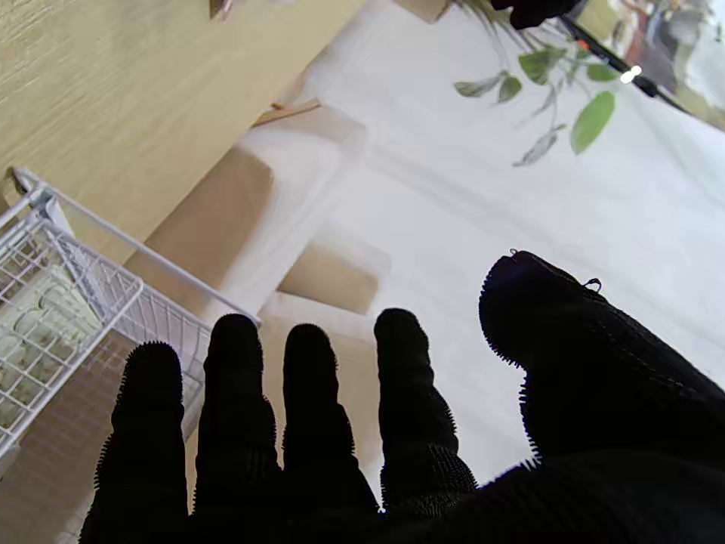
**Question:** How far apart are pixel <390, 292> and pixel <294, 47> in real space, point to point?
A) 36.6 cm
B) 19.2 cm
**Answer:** A

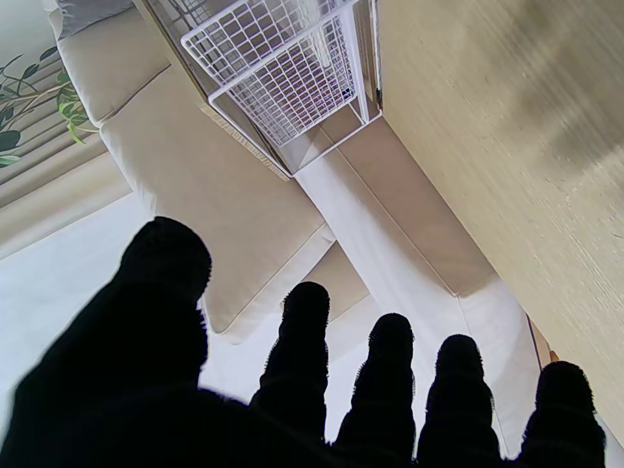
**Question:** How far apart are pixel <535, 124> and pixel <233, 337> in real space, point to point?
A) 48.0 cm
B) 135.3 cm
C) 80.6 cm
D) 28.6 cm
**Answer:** A

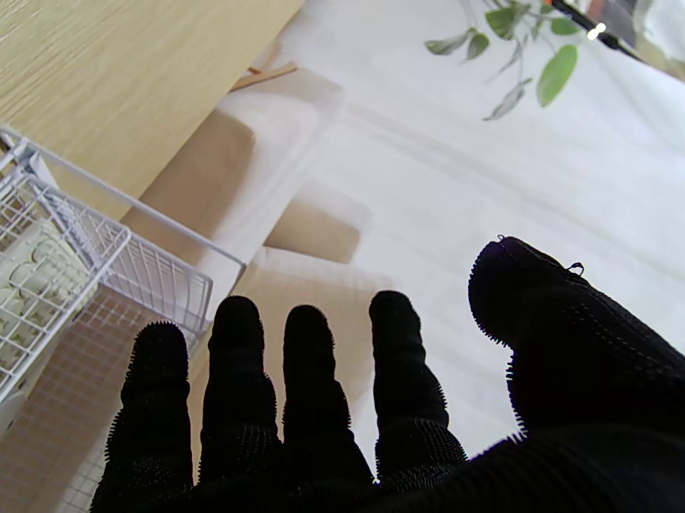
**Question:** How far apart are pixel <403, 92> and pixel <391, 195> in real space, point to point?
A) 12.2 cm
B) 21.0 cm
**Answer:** B

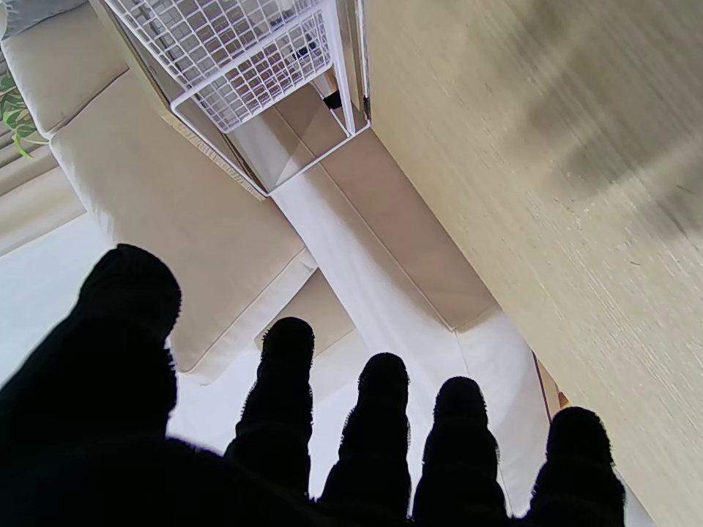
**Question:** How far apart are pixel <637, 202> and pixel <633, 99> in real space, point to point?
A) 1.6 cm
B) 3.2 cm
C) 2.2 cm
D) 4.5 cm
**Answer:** D

